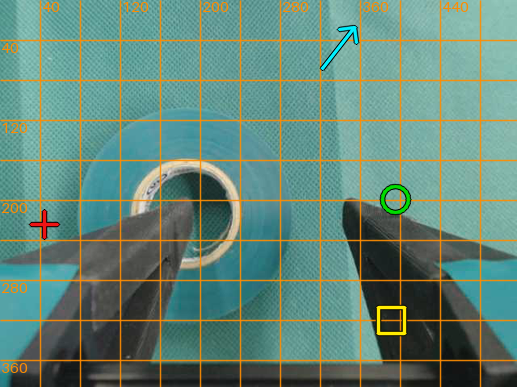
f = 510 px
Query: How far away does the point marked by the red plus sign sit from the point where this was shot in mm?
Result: 188 mm
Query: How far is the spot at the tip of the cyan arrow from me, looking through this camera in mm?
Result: 200 mm
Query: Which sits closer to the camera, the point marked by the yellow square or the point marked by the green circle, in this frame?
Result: the point marked by the yellow square
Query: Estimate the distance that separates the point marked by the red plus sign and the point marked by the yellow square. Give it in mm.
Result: 127 mm
